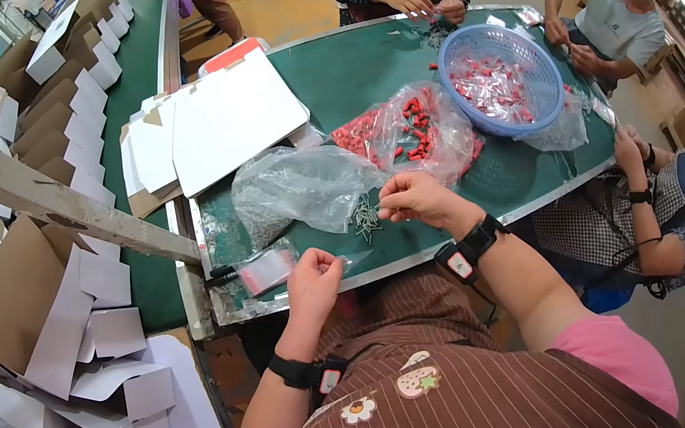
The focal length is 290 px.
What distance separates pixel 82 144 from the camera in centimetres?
49.9

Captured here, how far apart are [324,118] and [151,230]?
0.400 metres

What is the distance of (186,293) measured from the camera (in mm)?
489

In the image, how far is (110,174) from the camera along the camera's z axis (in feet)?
1.879

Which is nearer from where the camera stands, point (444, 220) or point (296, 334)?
point (296, 334)

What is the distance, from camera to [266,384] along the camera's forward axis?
1.051 feet

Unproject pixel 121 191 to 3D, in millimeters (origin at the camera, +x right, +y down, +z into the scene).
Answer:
(-523, -53, 551)

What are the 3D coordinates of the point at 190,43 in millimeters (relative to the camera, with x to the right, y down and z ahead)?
(-1065, -1234, 1627)

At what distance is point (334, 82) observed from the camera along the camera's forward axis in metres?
0.610

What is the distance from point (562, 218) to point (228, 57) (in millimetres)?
1296

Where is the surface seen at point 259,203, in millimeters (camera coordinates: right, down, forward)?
(-144, -18, 496)

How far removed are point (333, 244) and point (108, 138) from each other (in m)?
0.690

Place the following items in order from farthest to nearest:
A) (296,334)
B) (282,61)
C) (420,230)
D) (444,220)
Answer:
(282,61) → (420,230) → (444,220) → (296,334)

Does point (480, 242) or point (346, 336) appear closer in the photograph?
point (480, 242)

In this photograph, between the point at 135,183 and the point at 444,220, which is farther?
the point at 135,183

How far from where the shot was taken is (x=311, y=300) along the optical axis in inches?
14.50

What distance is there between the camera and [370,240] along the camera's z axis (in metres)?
0.519

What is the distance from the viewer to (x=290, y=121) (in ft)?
1.732

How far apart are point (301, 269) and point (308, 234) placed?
12.7 centimetres

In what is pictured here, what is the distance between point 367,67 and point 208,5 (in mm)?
1366

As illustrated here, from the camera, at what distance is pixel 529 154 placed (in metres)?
0.552

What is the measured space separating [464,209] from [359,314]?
0.299 meters

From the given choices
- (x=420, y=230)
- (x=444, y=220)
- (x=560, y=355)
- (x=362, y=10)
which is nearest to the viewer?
(x=560, y=355)
